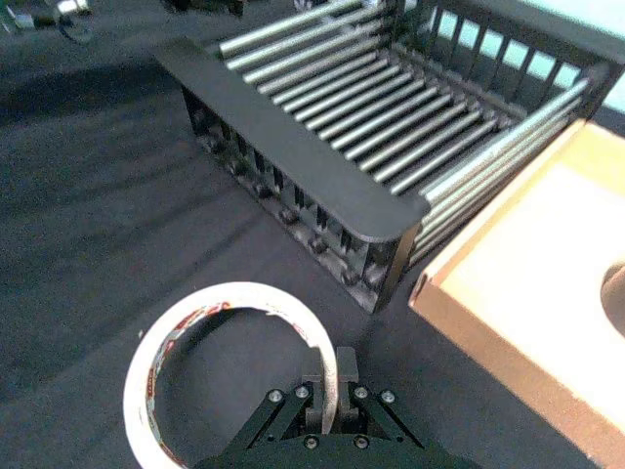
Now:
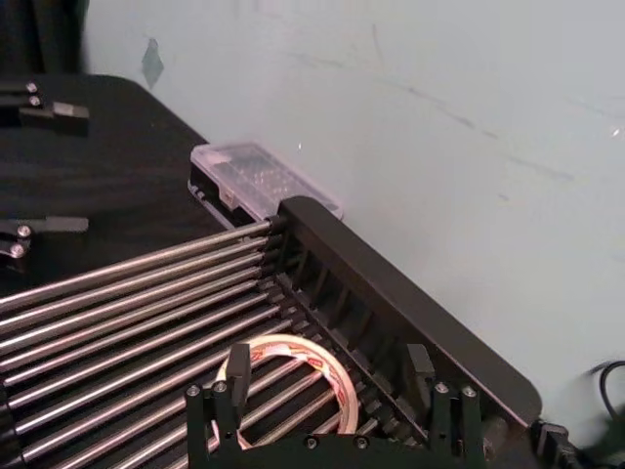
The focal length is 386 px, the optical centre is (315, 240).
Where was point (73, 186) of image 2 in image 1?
[207, 20]
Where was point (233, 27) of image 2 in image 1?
out of view
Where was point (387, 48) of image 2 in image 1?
out of view
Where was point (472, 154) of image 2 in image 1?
out of view
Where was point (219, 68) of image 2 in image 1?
out of view
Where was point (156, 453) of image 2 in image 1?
[343, 145]
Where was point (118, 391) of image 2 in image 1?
[303, 121]
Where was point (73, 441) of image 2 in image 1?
hidden
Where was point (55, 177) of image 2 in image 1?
[190, 17]
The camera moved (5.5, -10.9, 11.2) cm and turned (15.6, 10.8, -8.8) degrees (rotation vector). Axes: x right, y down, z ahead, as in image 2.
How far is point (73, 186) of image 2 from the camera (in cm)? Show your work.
Match in image 1: (207, 20)
Lens distortion: small
With the camera's turn undone = (207, 20) rotated by (-15.6, -10.8, 8.8) degrees = (167, 116)
Shift in x = 167 - 73 = 94 px
Pixels from centre = 167 - 315 = -148 px
Depth = (focal length * move right - pixels from centre * move ahead) / shift = (386 * 5.5 - (-148) * 11.2) / 94 = (2123 - (-1657.6)) / 94 = 3780.6 / 94 = 40.2 cm
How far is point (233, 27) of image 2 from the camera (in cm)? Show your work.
Match in image 1: out of view, so can't triangulate
Depth ~ 45.0 cm
